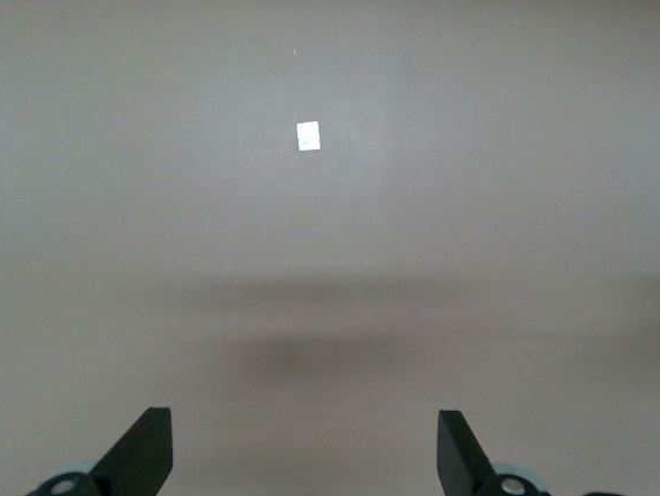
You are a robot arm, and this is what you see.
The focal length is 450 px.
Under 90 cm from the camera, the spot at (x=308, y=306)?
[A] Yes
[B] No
[A]
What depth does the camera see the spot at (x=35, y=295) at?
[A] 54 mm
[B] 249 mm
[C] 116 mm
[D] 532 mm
[D]
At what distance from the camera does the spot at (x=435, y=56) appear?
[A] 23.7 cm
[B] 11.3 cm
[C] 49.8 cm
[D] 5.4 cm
[C]
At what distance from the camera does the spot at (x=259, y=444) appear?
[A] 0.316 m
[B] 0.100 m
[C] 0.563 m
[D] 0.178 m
[C]
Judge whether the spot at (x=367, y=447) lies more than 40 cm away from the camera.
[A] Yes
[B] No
[A]
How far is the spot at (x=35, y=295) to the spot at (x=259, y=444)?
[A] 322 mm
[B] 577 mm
[A]
